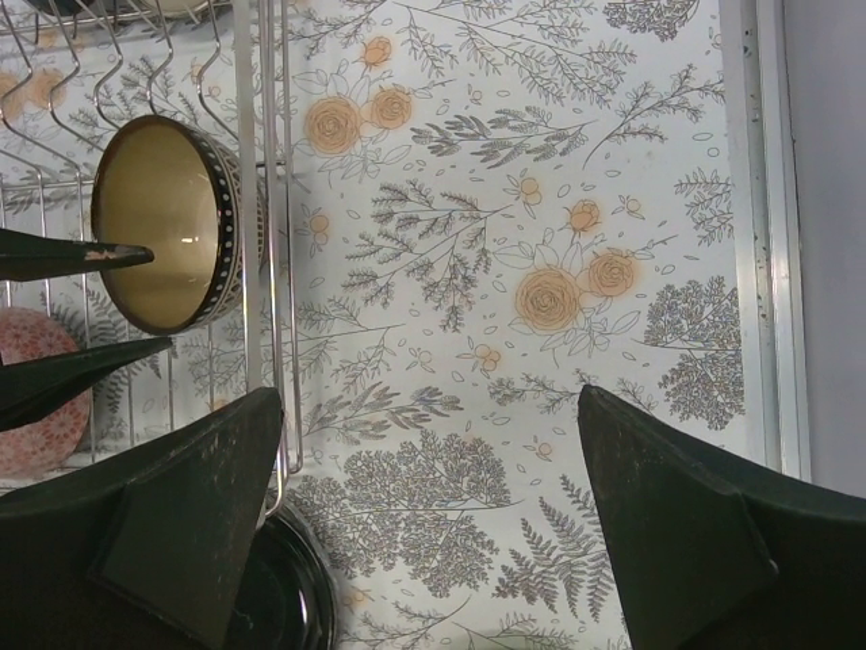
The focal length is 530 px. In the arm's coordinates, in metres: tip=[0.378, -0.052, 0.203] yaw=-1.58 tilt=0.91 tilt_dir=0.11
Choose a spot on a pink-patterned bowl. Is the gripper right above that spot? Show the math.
Pink-patterned bowl: pixel (37, 447)
Where the gripper would land: (479, 370)
Error right in the picture ≈ -0.275 m
Error up in the picture ≈ -0.050 m
Picture right, in the arm's axes = (cos(yaw), sin(yaw)) = (cos(-1.58), sin(-1.58)) = (-0.009, -1.000)
Picture up, in the arm's axes = (-sin(yaw), cos(yaw)) = (1.000, -0.009)
Move = error right * picture right + error up * picture up = -0.275 * (-0.009, -1.000) + (-0.050) * (1.000, -0.009) = (-0.048, 0.275) m
New position = tip + move = (0.378, -0.052) + (-0.048, 0.275) = (0.330, 0.223) m
Distance to move = sqrt((-0.048)^2 + 0.275^2) = 0.279 m
Lined up (within 0.02 m)? 0.279 >= 0.02, so no
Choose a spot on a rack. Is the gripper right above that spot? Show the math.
Rack: pixel (46, 176)
Where the gripper would land: (479, 370)
Error right in the picture ≈ -0.317 m
Error up in the picture ≈ 0.138 m
Picture right, in the arm's axes = (cos(yaw), sin(yaw)) = (cos(-1.58), sin(-1.58)) = (-0.009, -1.000)
Picture up, in the arm's axes = (-sin(yaw), cos(yaw)) = (1.000, -0.009)
Move = error right * picture right + error up * picture up = -0.317 * (-0.009, -1.000) + 0.138 * (1.000, -0.009) = (0.141, 0.316) m
New position = tip + move = (0.378, -0.052) + (0.141, 0.316) = (0.519, 0.264) m
Distance to move = sqrt(0.141^2 + 0.316^2) = 0.346 m
Lined up (within 0.02 m)? 0.346 >= 0.02, so no
